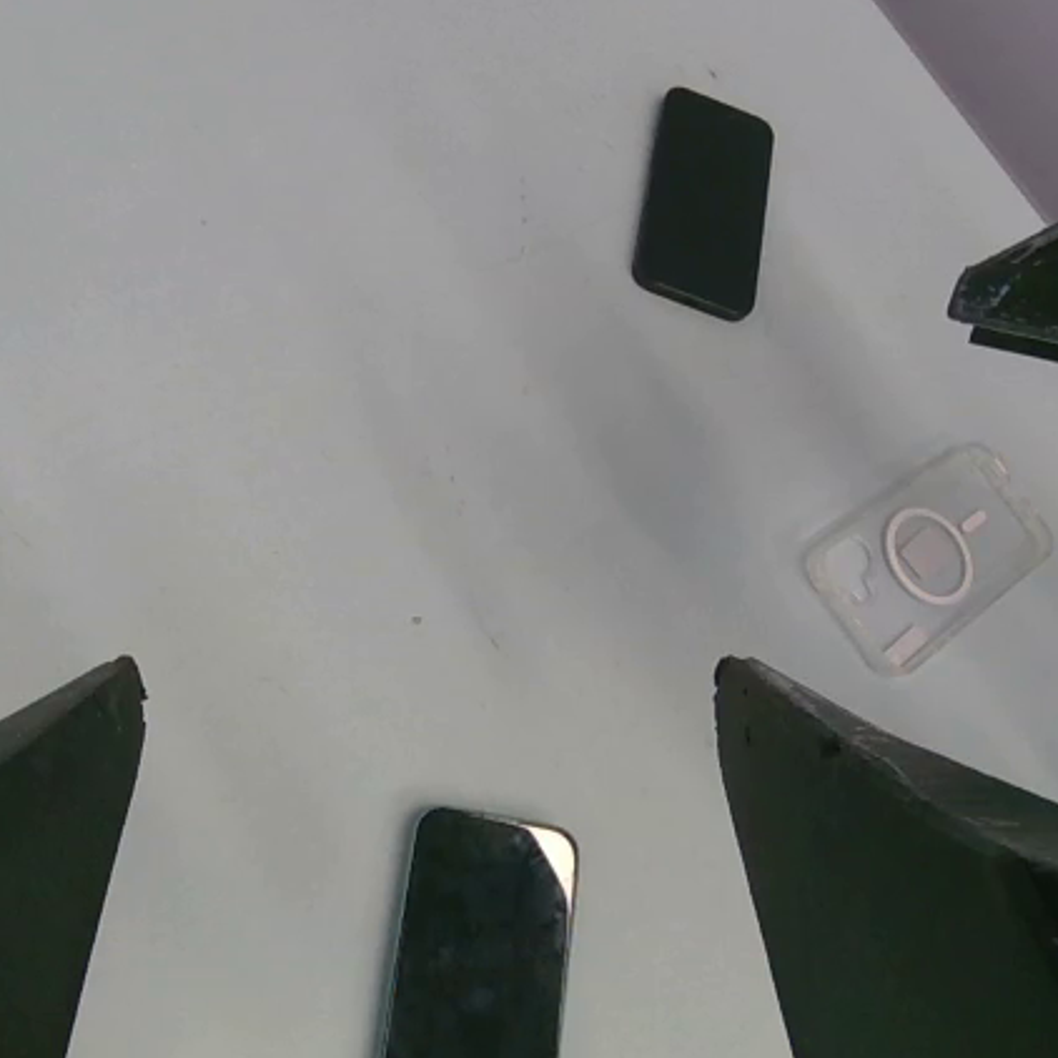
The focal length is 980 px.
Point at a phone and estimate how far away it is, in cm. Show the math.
Pixel: (480, 984)
Edge pixels: (391, 980), (562, 999)
Span in the image = sqrt((562 - 391)^2 + (999 - 980)^2) = 172 px
Physical span ≈ 6.9 cm
Depth = focal length * physical span / span in the image = 980 * 6.9 / 172 = 39.3 cm
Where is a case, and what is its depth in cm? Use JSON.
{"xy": [926, 557], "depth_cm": 51.5}
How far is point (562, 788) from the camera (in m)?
0.42
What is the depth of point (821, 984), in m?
0.11
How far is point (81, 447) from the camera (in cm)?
41.6
